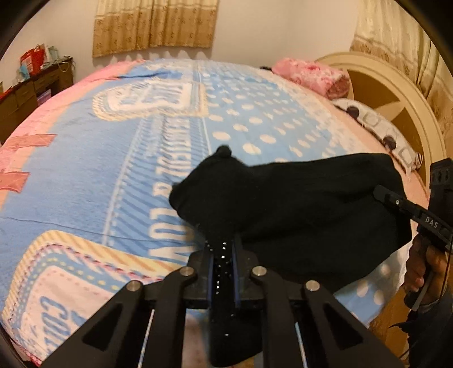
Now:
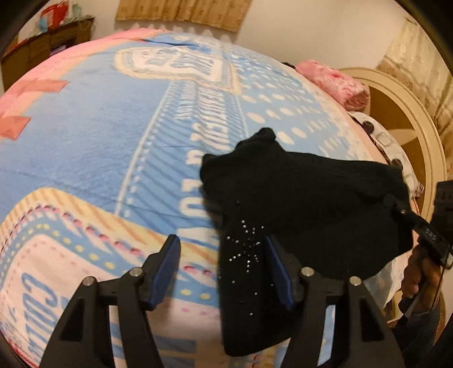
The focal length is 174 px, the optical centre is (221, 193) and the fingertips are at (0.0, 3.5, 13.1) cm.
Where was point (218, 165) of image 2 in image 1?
[183, 191]
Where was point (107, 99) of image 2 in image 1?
[87, 148]
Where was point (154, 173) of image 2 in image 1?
[129, 208]
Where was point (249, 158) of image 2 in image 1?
[207, 180]
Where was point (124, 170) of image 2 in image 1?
[106, 209]
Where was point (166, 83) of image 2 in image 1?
[137, 122]
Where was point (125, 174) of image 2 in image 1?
[107, 212]
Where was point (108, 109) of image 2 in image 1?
[89, 157]
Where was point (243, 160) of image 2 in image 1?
[201, 183]
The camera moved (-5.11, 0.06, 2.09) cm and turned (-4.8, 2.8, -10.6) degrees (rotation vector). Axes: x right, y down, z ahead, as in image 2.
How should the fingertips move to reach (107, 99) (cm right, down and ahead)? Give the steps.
In image 1: (87, 148)
Lens distortion: too large to triangulate
Depth ≈ 18.3 cm
Right of the camera ≈ -16.4 cm
Down from the camera ≈ -13.6 cm
Offset = (right, down, depth) − fingertips = (-16.4, -13.6, 18.3) − (0.0, 3.5, 13.1) = (-16.4, -17.1, 5.2) cm
Between the fingers? no
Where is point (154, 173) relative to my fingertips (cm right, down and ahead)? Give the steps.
In image 1: (129, 208)
Lens distortion: too large to triangulate
Depth ≈ 14.6 cm
Right of the camera ≈ -5.9 cm
Down from the camera ≈ -1.8 cm
Offset = (right, down, depth) − fingertips = (-5.9, -1.8, 14.6) − (0.0, 3.5, 13.1) = (-5.9, -5.3, 1.5) cm
Between the fingers? no
